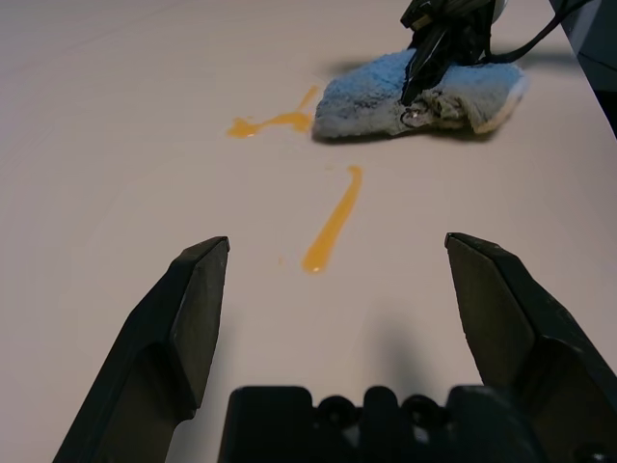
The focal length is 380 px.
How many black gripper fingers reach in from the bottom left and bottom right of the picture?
There are two gripper fingers.
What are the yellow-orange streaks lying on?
On a pale, flat surface.
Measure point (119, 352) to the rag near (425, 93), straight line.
0.293 metres
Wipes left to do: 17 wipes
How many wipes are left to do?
There are 17 wipes left to do.
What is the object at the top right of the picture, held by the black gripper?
It is a blue and white fluffy cloth.
